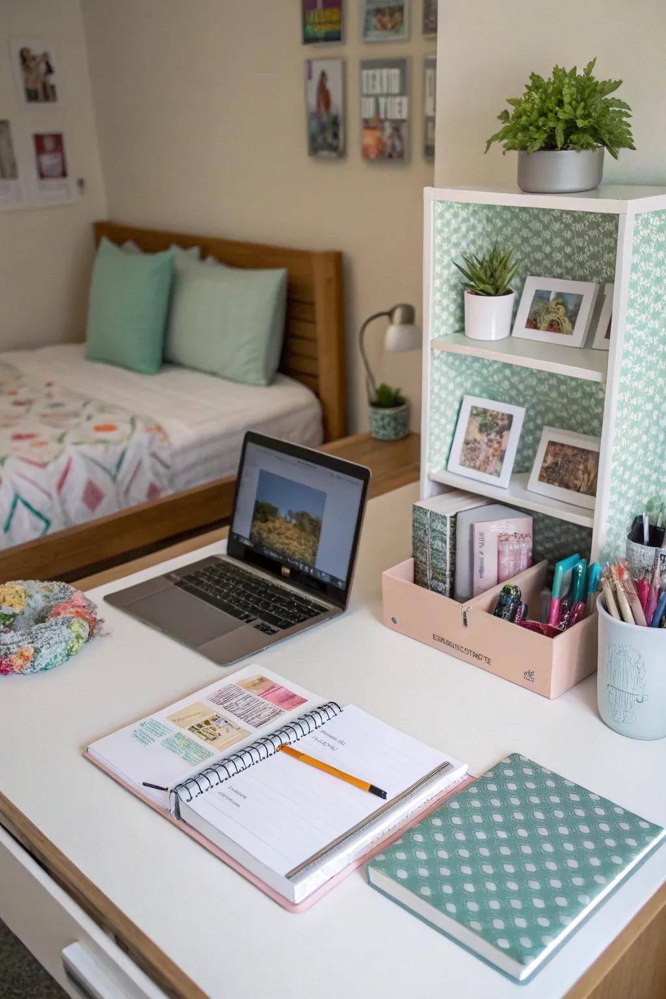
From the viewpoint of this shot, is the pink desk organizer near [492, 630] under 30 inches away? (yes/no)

no

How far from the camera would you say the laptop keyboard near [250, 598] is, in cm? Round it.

The laptop keyboard near [250, 598] lies at roughly 152 centimetres from the camera.

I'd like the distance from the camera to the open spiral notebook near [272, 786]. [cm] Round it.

The distance from the camera to the open spiral notebook near [272, 786] is 121 centimetres.

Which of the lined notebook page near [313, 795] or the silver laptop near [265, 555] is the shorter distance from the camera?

Out of the lined notebook page near [313, 795] and the silver laptop near [265, 555], closest to the camera is the lined notebook page.

